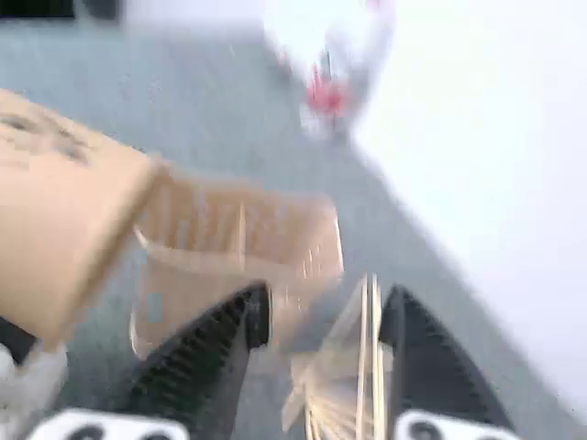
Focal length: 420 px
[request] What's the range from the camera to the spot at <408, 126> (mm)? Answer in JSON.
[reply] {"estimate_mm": 607}
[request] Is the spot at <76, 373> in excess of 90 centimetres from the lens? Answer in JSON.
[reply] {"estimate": false}
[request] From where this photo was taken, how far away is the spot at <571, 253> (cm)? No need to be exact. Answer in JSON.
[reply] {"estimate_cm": 49}
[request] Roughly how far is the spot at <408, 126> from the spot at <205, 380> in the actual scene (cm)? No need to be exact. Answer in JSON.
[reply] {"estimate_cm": 58}
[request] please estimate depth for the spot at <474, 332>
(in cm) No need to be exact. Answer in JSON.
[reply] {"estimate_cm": 54}
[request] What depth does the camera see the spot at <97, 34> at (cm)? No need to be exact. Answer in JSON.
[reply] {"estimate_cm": 68}
